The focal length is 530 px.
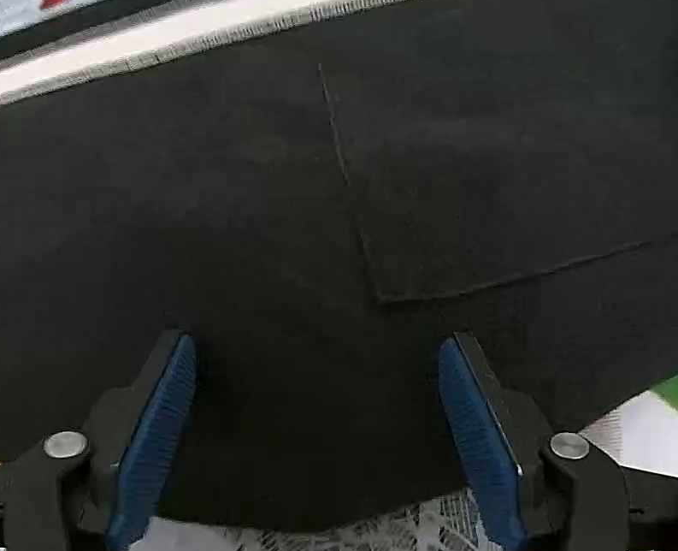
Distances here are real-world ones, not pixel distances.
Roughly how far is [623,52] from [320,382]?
15.9cm

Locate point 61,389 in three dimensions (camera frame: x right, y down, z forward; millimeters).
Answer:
(-84, 37, 143)

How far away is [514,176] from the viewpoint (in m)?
0.148

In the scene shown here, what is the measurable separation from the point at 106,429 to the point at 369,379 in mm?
66

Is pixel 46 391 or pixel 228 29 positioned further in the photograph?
pixel 228 29

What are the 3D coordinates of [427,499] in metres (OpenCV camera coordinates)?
(0.021, 0.053, 0.116)

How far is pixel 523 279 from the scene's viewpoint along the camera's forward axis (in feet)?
0.434

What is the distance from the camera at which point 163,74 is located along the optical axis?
229 mm

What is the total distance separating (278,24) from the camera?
232 millimetres

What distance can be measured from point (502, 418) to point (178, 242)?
119mm

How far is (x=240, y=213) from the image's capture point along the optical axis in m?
0.167

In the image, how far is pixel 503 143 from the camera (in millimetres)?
155

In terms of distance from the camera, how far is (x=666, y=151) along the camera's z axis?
0.452ft

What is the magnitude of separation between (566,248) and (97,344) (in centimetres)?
14.0

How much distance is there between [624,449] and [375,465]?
0.062 meters

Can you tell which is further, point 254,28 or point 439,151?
point 254,28

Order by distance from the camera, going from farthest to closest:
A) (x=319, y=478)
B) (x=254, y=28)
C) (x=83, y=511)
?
(x=254, y=28)
(x=319, y=478)
(x=83, y=511)

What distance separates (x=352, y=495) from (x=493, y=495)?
0.152 feet

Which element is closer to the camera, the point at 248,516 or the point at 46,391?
the point at 248,516

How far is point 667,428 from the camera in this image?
11.2 centimetres

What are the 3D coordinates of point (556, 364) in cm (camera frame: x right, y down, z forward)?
(5.3, 2.3, 12.1)

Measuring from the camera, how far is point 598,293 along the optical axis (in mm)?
126

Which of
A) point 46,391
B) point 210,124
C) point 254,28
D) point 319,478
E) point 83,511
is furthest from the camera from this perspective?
point 254,28
